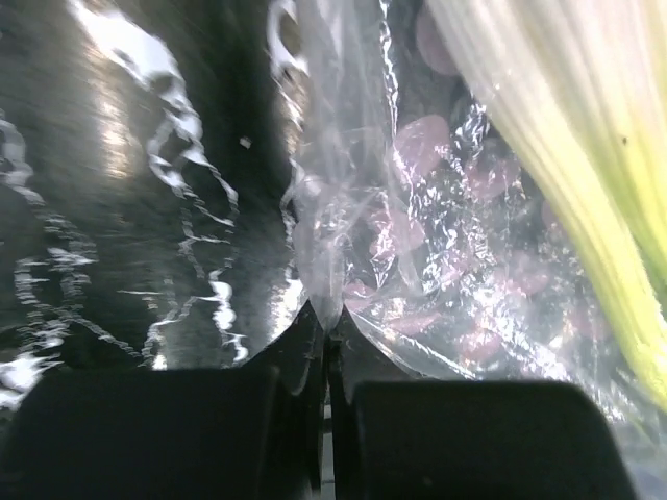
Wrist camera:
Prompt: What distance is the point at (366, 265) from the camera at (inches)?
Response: about 7.3 in

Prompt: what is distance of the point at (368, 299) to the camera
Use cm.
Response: about 19.5 cm

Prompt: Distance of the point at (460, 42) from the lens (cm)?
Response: about 14.2 cm

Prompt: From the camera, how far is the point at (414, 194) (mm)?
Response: about 176 mm

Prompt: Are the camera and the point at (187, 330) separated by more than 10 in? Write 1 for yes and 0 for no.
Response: 0

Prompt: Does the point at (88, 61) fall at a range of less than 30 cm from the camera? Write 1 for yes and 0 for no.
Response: 1

